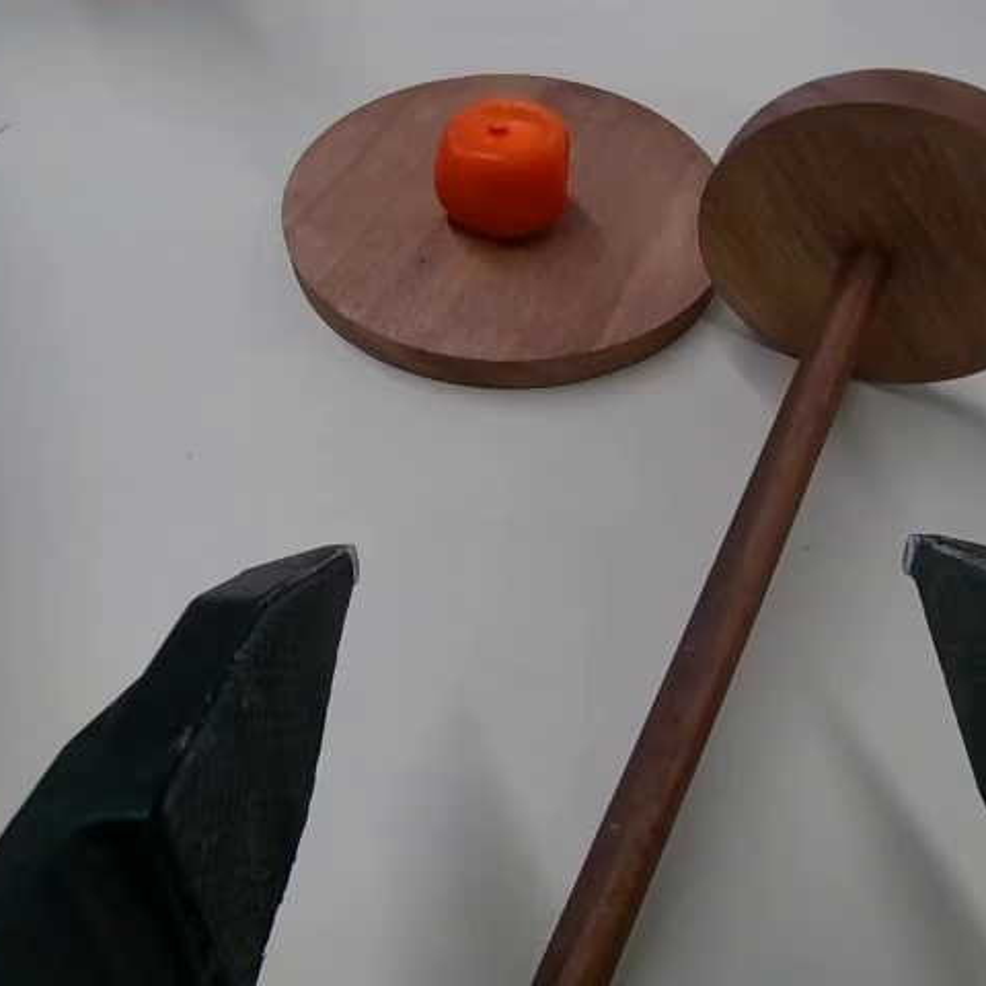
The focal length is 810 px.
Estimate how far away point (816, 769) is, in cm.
16.1
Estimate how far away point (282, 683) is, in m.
0.08
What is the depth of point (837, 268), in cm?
19.9
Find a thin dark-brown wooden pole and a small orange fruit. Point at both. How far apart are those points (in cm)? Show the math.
Thin dark-brown wooden pole: pixel (584, 954), depth ~ 11.0 cm
Small orange fruit: pixel (502, 163), depth ~ 22.1 cm
Difference across the image ~ 15.5 cm
Depth difference = 22.1 - 11.0 = 11.1 cm
Distance = sqrt(difference across the image**2 + depth difference**2) = sqrt(15.5**2 + 11.1**2) = 19.1 cm
